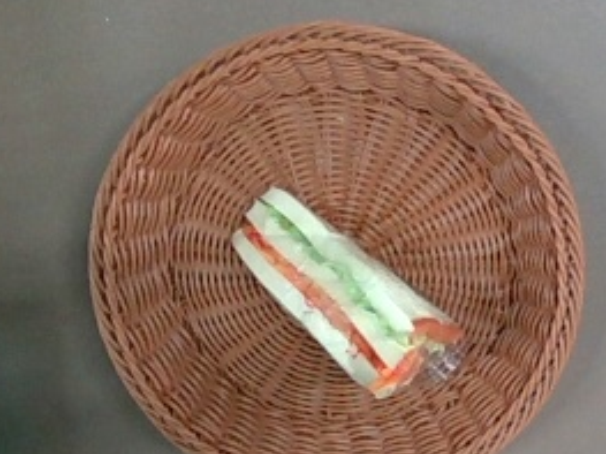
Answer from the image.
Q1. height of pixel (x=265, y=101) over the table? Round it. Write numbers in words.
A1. Two centimetres.

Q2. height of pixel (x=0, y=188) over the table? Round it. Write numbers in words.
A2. Zero centimetres.

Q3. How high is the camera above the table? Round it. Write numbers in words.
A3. Fifty-seven centimetres.

